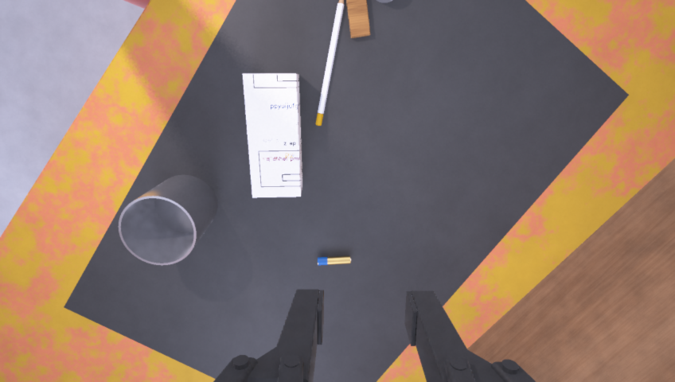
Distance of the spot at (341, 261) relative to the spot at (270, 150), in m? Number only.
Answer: 0.182
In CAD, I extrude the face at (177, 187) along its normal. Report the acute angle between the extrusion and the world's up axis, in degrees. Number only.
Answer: 89
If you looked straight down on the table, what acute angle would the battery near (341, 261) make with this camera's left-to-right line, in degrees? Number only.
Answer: 2
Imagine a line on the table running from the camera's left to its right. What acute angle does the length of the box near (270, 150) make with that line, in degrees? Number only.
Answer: 90
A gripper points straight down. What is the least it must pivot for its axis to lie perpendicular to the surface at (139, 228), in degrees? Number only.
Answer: 90
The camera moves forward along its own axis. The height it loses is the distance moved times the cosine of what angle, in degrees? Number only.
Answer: 18
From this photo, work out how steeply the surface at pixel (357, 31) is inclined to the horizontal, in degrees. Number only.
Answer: 1
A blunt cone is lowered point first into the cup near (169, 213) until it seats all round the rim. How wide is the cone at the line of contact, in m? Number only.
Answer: 0.073
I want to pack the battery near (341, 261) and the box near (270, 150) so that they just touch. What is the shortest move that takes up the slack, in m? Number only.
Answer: 0.103
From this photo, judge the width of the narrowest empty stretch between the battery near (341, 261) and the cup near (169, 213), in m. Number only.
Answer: 0.144
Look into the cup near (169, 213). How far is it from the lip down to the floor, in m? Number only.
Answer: 0.078
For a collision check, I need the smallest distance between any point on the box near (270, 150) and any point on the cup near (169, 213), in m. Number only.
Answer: 0.056
